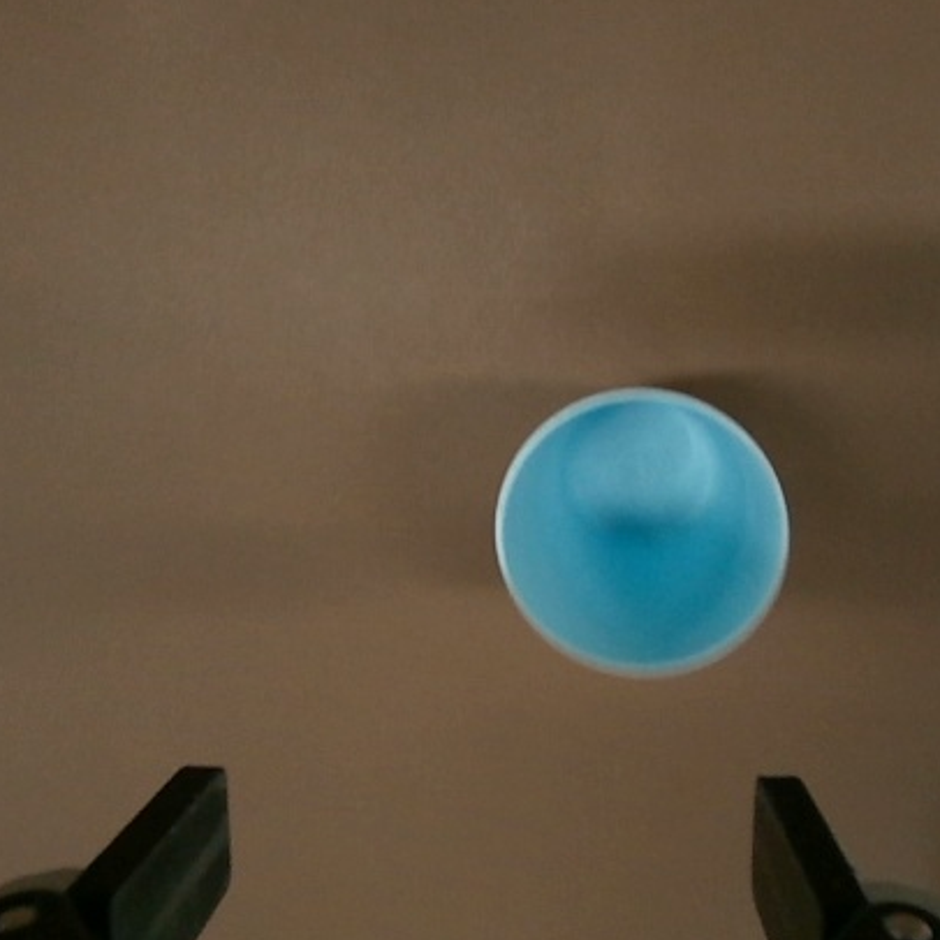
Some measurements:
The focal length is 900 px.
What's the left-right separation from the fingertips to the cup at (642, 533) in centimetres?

right by 4.3

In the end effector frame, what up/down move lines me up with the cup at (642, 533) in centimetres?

up by 2.9

